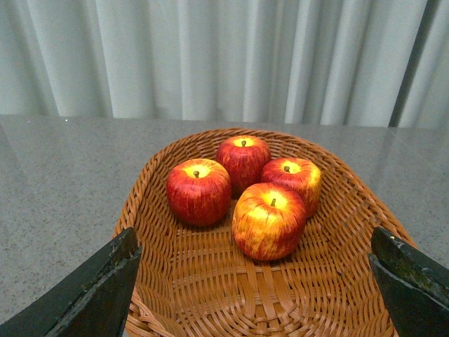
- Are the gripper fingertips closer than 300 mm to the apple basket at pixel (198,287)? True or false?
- true
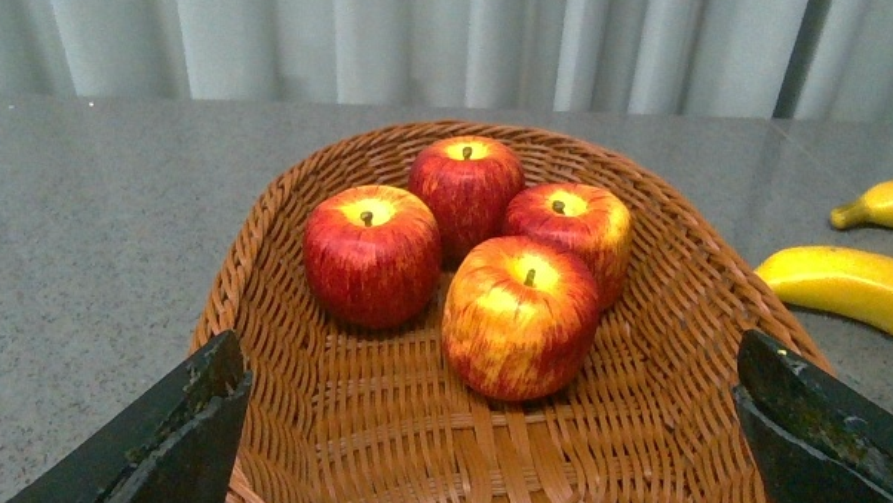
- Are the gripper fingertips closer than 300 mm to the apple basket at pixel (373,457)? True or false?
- true
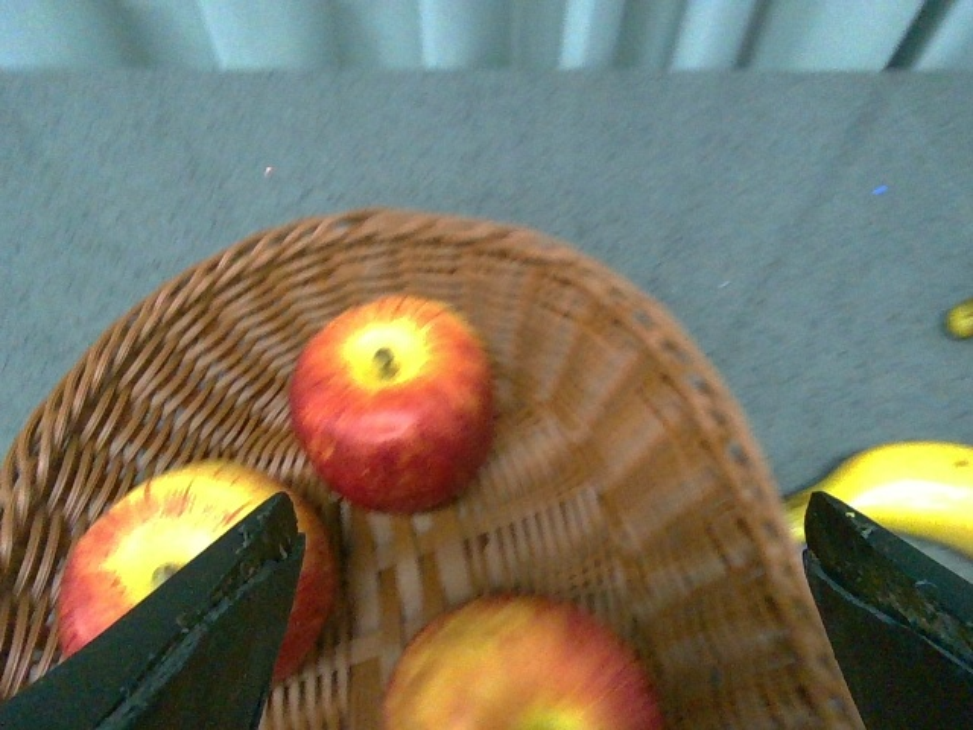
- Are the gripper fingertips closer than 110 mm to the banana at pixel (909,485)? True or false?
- false
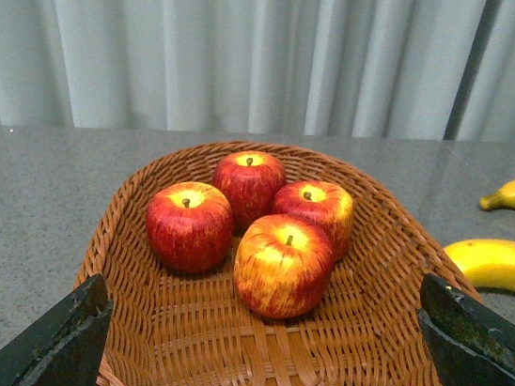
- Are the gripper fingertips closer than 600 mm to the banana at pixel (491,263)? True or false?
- true
